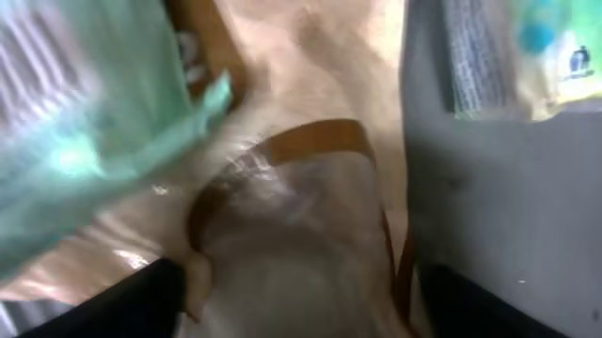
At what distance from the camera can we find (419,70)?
87mm

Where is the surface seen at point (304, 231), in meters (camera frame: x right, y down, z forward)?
(0.001, 0.019, 0.096)

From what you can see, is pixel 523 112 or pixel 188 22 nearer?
pixel 523 112

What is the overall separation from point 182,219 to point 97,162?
0.106ft

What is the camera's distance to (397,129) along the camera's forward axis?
0.09 m

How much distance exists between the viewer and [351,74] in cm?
8.9

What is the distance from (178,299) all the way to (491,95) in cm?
10.5

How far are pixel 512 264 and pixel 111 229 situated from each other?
12.9cm

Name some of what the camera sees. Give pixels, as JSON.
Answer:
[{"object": "brown band", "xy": [318, 139]}]

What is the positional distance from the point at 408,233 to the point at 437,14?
0.210 ft

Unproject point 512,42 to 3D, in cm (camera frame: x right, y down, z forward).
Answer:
(4.2, -2.6, 6.1)

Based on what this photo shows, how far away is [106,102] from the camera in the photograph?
0.10 metres

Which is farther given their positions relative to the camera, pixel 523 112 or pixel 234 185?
pixel 234 185

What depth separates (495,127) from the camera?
89 mm

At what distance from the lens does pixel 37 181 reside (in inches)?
3.87

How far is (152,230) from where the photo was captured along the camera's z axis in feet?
0.32

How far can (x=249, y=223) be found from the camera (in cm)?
9.7
